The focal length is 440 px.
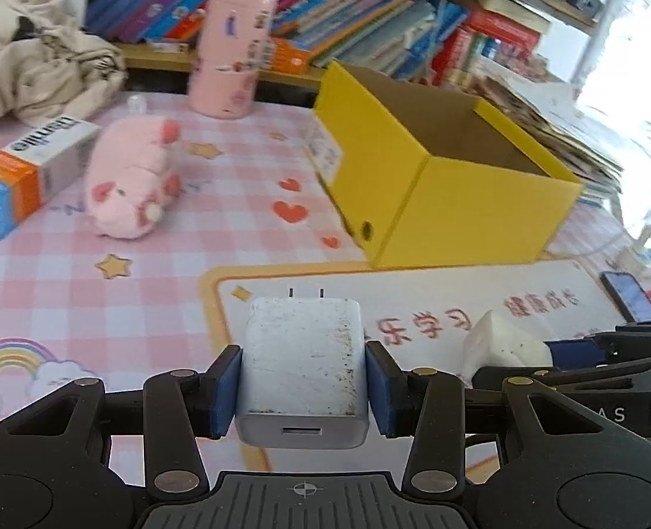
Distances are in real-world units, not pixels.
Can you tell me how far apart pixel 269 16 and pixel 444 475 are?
1.733ft

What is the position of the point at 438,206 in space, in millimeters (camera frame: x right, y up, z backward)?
(95, 48, -359)

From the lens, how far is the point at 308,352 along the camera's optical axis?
0.136 metres

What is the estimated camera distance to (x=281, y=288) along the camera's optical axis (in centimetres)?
33.7

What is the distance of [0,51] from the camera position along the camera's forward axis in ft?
1.024

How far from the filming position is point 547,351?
233 mm

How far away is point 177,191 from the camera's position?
14.85 inches

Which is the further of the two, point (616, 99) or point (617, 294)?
point (616, 99)

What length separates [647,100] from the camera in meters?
1.385

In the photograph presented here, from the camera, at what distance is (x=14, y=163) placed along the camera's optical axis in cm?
28.3

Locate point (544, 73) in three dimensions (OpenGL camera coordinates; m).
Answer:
(0.477, 0.404, -0.796)

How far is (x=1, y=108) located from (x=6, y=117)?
47 millimetres

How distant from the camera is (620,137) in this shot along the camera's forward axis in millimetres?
1257

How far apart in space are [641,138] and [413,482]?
6.747 ft

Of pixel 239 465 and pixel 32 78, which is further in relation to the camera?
pixel 32 78

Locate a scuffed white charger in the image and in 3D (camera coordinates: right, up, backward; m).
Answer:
(303, 371), at (-0.007, -0.033, -0.131)

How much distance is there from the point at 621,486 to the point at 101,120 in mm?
530

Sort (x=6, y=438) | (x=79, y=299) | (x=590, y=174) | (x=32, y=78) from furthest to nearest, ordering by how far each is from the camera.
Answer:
(x=590, y=174) → (x=32, y=78) → (x=79, y=299) → (x=6, y=438)
